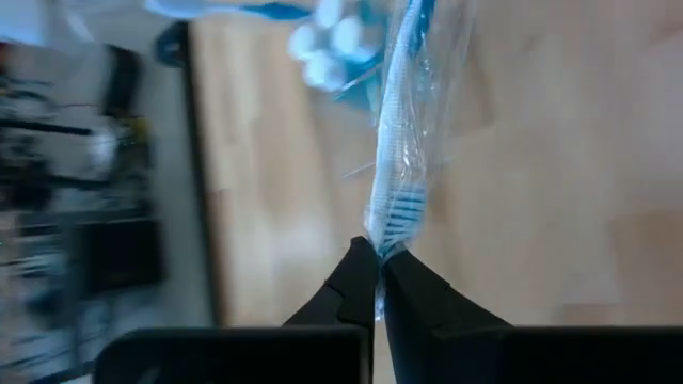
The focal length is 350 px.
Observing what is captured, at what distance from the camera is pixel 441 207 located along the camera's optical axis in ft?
0.95

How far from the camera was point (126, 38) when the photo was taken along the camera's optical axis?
2.93 m

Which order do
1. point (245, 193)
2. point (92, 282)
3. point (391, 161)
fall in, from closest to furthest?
1. point (391, 161)
2. point (245, 193)
3. point (92, 282)

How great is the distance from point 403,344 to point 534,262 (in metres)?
0.21

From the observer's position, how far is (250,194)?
0.46 metres

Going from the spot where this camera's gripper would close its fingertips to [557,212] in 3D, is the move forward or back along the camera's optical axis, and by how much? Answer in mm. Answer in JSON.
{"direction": "forward", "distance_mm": 125}

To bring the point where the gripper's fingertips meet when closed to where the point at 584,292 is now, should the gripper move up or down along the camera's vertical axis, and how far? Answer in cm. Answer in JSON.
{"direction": "down", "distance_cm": 4.5}

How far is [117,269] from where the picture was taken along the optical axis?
2414mm

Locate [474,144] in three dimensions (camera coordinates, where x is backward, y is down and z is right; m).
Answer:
(-0.273, -0.040, 0.103)

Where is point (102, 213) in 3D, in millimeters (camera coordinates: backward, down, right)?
(-2702, 145, -1908)

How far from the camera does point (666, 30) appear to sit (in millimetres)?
203

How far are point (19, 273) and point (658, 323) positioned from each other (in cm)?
359.8

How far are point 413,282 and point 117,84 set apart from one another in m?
3.43

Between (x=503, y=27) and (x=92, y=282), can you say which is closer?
(x=503, y=27)

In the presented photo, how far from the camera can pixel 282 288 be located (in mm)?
410

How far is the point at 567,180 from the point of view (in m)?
0.23

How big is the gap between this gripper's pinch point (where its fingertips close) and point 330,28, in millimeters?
178

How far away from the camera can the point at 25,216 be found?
8.667 ft

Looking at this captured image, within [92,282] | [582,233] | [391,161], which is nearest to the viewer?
[391,161]

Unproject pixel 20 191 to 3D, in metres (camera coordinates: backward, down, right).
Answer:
(-2.628, -0.031, -2.490)

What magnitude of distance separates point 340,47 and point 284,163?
21.1cm

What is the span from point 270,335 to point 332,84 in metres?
0.23

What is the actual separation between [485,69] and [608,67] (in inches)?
3.10

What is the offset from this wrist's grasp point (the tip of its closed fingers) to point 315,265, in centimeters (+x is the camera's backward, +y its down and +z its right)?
(-26.7, 5.7, -4.2)

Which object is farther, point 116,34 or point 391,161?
point 116,34

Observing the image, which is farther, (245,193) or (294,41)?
(245,193)

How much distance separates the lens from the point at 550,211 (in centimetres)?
23.8
